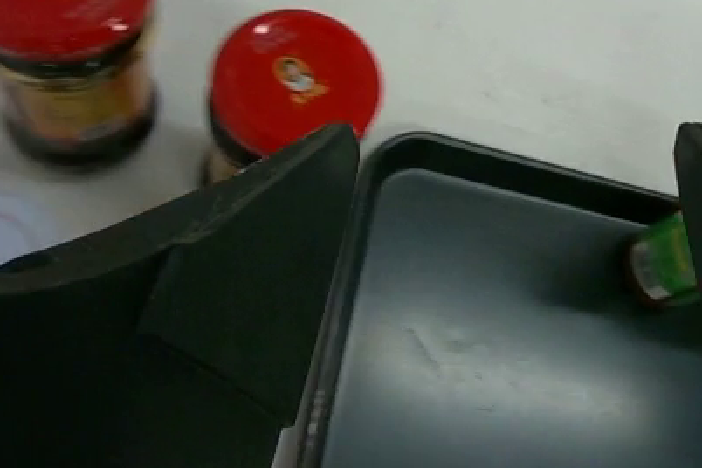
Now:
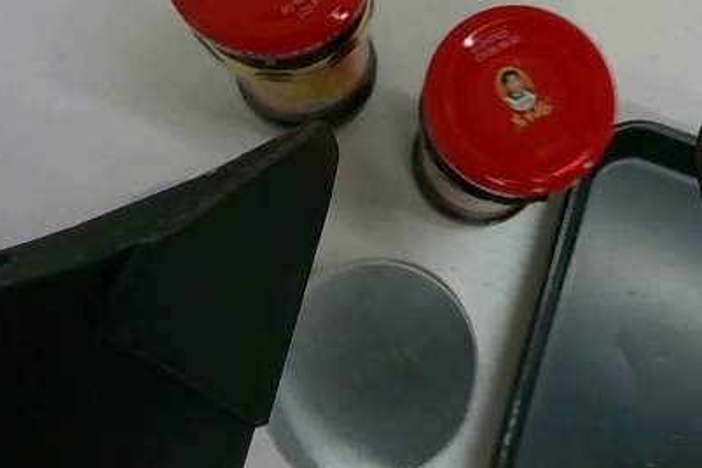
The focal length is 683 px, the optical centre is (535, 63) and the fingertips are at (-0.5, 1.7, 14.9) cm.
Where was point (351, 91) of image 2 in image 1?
[132, 123]
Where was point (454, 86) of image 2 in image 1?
[239, 75]
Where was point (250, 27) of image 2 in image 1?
[32, 31]
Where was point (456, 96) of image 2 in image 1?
[240, 82]
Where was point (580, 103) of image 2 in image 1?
[352, 87]
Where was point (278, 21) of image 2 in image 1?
[63, 26]
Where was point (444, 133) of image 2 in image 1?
[232, 116]
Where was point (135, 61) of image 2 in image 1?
out of view
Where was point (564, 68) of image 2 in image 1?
[337, 58]
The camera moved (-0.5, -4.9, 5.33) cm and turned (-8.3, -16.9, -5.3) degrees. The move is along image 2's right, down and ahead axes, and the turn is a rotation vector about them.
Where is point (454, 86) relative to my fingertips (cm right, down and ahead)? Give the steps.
In image 1: (239, 75)
Lens distortion: small
Without the rotation = (239, 75) rotated by (8.3, 16.9, 5.3) degrees = (460, -39)
Parallax in y = -39 - 86 = -125 px
Pixels from centre = -39 - 63 = -102 px
Depth = (focal length * move down - pixels from centre * move ahead) / parallax = (683 * (-4.9) - (-102) * 5.33) / (-125) = (-3346.7 - (-543.66)) / (-125) = -2803.04 / (-125) = 22.4 cm
Right of the camera = (x - centre x) * depth / focal length = (454 - 535) * 22.4 / 683 = -2.7 cm
Down from the camera = (y - centre y) * depth / focal length = (86 - 63) * 22.4 / 683 = 0.8 cm
From the fingertips = (right, down, depth) - fingertips = (-2.7, 0.8, 22.4) - (-0.5, 1.7, 14.9) = (-2.2, -0.9, 7.5) cm
Between the fingers? no
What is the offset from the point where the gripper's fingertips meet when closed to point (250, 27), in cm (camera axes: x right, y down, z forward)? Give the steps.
In image 1: (32, 31)
Lens distortion: small
Without the rotation = (32, 31) rotated by (8.3, 16.9, 5.3) degrees = (295, -90)
Parallax in y = -90 - 27 = -117 px
Pixels from centre = -90 - 63 = -153 px
Depth = (focal length * move down - pixels from centre * move ahead) / parallax = (683 * (-4.9) - (-153) * 5.33) / (-117) = (-3346.7 - (-815.49)) / (-117) = -2531.21 / (-117) = 21.6 cm
Right of the camera = (x - centre x) * depth / focal length = (250 - 535) * 21.6 / 683 = -9.0 cm
Down from the camera = (y - centre y) * depth / focal length = (27 - 63) * 21.6 / 683 = -1.1 cm
From the fingertips = (right, down, depth) - fingertips = (-9.0, -1.1, 21.6) - (-0.5, 1.7, 14.9) = (-8.5, -2.8, 6.7) cm
Between the fingers? no
